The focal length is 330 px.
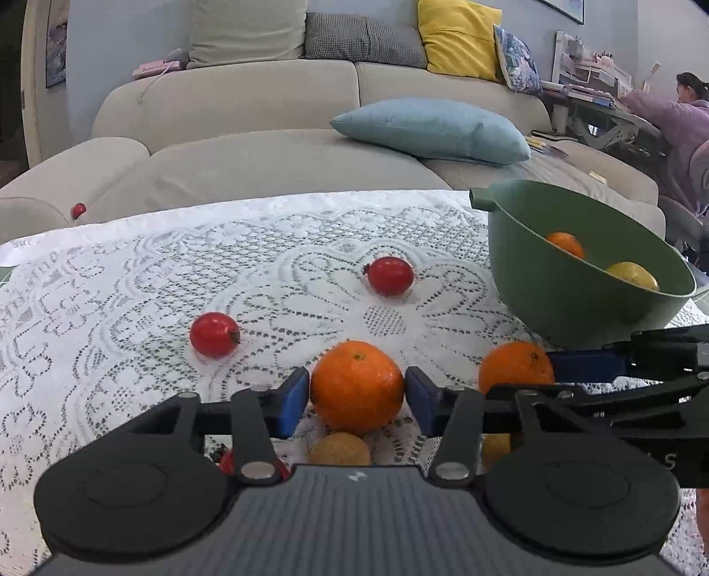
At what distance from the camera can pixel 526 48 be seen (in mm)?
1083

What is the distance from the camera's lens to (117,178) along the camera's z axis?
61.8 cm

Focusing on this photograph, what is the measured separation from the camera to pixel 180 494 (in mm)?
48

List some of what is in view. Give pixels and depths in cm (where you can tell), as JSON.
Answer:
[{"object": "white lace tablecloth", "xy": [110, 310]}, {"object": "round orange citrus fruit", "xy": [357, 383], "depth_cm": 13.4}]

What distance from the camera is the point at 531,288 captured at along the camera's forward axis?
0.193 meters

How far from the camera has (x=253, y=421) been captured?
0.267ft

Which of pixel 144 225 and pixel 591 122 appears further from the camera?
pixel 591 122

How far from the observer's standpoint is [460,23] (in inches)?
38.89

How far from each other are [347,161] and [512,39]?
125.7cm

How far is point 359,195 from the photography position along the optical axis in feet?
1.452

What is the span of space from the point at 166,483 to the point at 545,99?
6.192 ft

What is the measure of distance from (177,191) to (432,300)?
445 mm

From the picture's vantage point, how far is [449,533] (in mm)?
43

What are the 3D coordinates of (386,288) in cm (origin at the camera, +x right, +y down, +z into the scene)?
(2.2, -0.6, 24.7)

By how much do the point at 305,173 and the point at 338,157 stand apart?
118 mm

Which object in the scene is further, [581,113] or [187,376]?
[581,113]

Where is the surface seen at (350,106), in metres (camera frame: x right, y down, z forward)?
(-0.023, -0.669, 1.031)

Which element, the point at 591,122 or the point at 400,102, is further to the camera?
the point at 591,122
